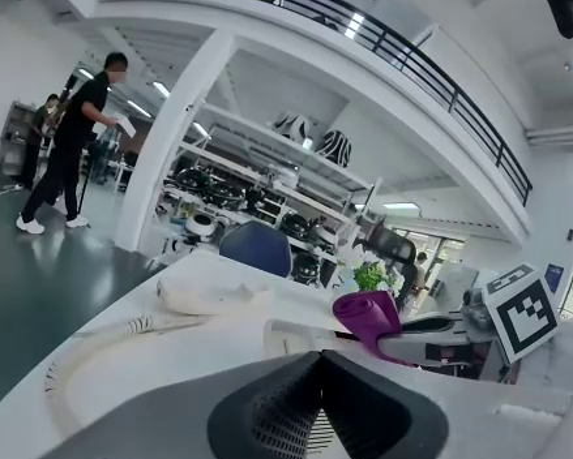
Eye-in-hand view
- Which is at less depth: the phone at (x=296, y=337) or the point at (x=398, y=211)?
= phone at (x=296, y=337)
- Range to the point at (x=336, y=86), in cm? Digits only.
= 178.2
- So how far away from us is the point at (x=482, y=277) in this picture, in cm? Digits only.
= 244.7
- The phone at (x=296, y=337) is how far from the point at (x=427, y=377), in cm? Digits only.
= 16.5
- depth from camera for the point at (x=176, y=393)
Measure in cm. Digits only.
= 5.5
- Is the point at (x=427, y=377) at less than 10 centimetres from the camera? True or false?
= True.
